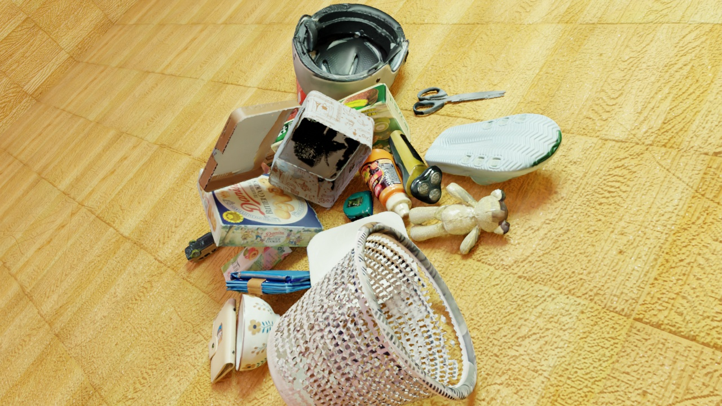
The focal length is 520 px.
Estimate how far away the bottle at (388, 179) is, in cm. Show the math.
Edges: (373, 148), (403, 217)
True size: about 12.6 cm
Size in the image = sqrt((403 - 373)^2 + (217 - 148)^2) = 75 px
Depth = focal length * true size / size in the image = 520 * 12.6 / 75 = 87.4 cm
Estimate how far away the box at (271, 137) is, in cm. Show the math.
Edges: (281, 102), (265, 164)
True size: about 13.5 cm
Size in the image = sqrt((281 - 265)^2 + (164 - 102)^2) = 64 px
Depth = focal length * true size / size in the image = 520 * 13.5 / 64 = 109.7 cm
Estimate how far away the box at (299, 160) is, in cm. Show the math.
Edges: (212, 151), (371, 151)
True size: about 26.5 cm
Size in the image = 371 - 212 = 159 px
Depth = focal length * true size / size in the image = 520 * 26.5 / 159 = 86.7 cm
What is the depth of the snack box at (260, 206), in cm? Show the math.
Edges: (204, 210), (314, 211)
True size: about 19.4 cm
Size in the image = sqrt((314 - 204)^2 + (211 - 210)^2) = 110 px
Depth = focal length * true size / size in the image = 520 * 19.4 / 110 = 91.7 cm
